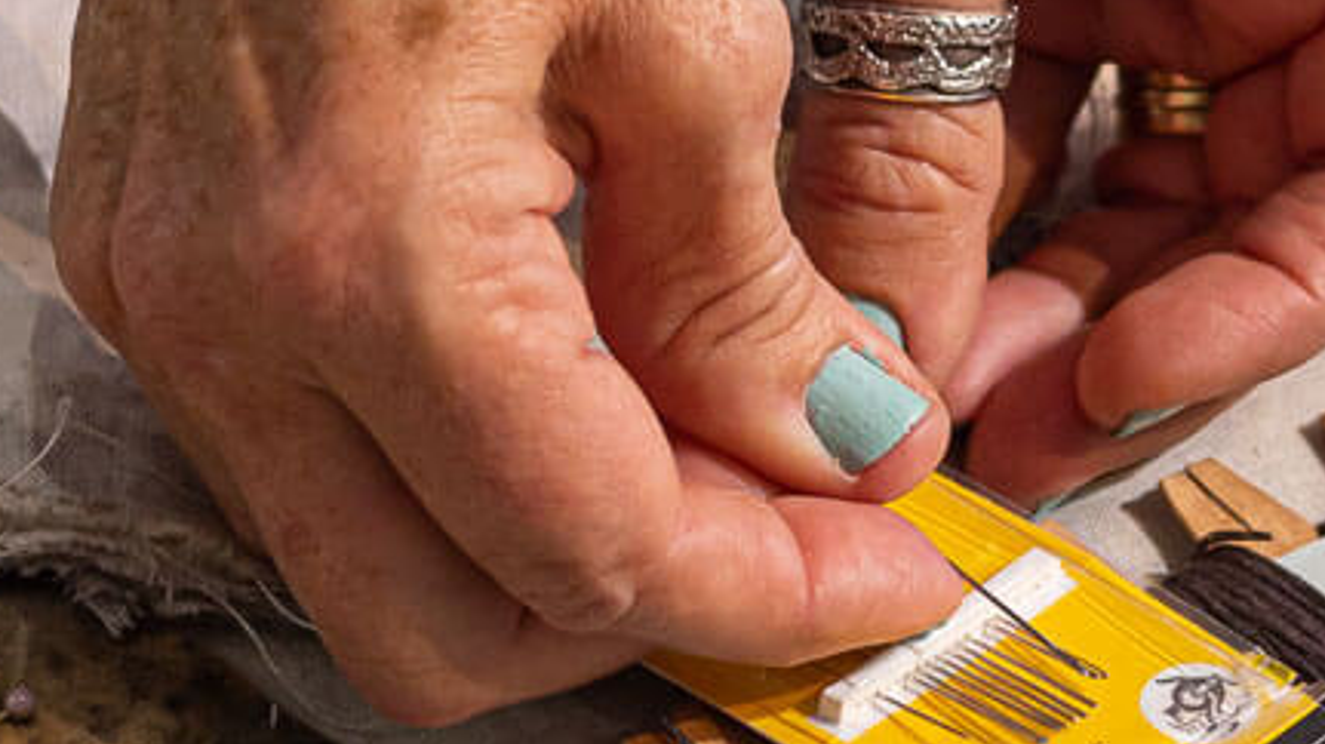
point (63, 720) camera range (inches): 20.3
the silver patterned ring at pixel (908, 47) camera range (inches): 21.0
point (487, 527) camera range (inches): 18.9
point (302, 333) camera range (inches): 18.8
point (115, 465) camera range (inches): 20.7
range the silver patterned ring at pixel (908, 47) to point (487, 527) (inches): 3.1
